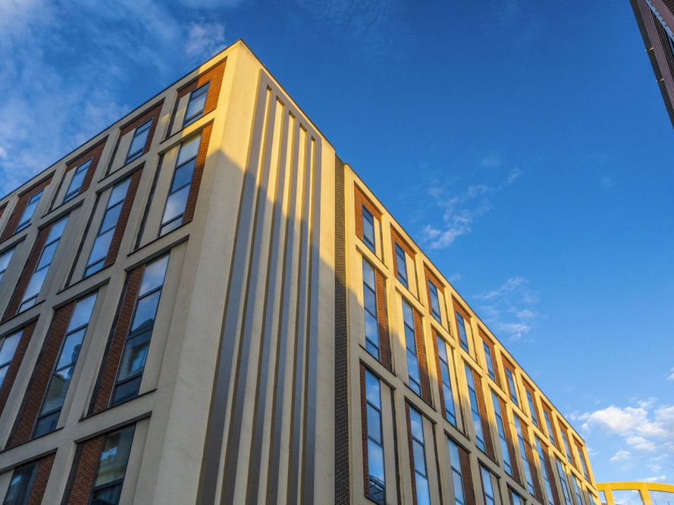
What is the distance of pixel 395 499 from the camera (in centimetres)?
2132

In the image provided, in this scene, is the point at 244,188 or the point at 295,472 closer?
the point at 295,472

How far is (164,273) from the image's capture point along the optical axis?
18.4 metres

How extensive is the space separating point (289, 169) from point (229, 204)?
5.17m

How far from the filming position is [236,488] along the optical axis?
49.1 ft

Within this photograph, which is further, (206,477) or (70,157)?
(70,157)

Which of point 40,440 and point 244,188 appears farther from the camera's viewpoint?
point 244,188

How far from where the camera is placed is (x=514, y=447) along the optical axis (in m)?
35.1

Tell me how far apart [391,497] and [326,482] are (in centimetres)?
411

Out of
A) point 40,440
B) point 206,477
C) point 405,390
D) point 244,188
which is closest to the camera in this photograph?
point 206,477

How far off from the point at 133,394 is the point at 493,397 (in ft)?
82.3

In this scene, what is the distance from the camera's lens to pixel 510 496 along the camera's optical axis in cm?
3162

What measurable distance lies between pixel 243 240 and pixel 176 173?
4.50 meters

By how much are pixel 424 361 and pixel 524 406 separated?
610 inches

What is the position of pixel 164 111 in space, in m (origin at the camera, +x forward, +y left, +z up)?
(25.43, 7.23, 5.93)

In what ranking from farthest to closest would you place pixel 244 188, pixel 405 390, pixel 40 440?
pixel 405 390 > pixel 244 188 > pixel 40 440

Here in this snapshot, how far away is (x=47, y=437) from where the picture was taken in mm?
16738

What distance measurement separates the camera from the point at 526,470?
3548 centimetres

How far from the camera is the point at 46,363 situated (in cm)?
1957

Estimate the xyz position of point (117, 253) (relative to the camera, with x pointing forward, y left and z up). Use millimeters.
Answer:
(20836, 7572, -25)

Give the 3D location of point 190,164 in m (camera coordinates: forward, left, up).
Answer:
(21.50, 5.19, 3.12)

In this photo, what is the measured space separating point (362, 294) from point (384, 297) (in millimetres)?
2283

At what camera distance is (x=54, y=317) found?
21127mm
